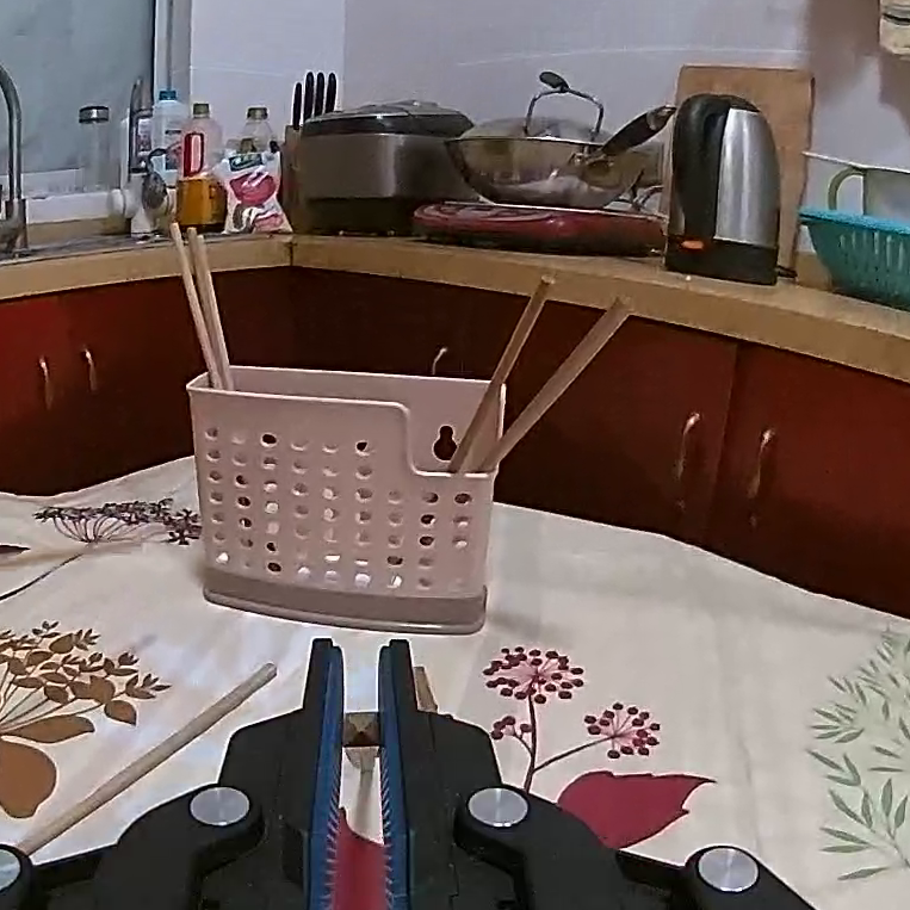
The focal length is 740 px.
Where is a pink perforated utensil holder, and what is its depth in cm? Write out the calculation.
Position in the image: (336, 512)
Opposite edges: (198, 491), (491, 508)
Apparent size = √((491 - 198)² + (508 - 491)²) = 293 px
Actual size ≈ 18.0 cm
Distance = focal length · actual size / apparent size = 740 · 18.0 / 293 = 45.5 cm
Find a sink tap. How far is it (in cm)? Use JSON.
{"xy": [5, 231], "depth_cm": 118.8}
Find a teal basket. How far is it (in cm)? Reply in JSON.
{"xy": [873, 259], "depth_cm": 72.3}
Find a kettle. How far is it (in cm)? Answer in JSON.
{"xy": [720, 231], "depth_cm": 75.4}
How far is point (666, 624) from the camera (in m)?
0.454
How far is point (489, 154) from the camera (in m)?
1.016
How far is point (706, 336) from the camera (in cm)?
64.9
